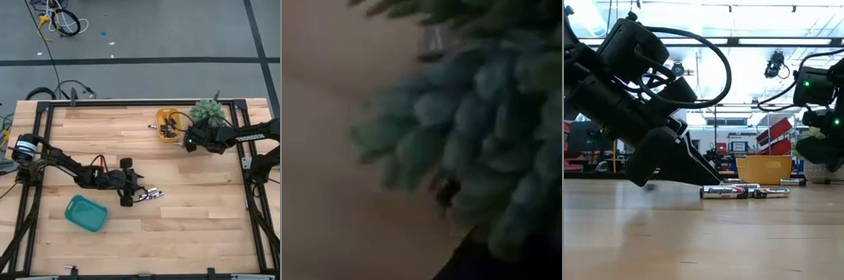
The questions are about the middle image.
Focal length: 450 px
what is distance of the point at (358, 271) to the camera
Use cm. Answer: ~12.7cm
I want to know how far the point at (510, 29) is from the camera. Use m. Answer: ~0.074m
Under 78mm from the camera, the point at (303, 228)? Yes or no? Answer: No
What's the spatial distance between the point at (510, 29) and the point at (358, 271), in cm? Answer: ~8.3cm
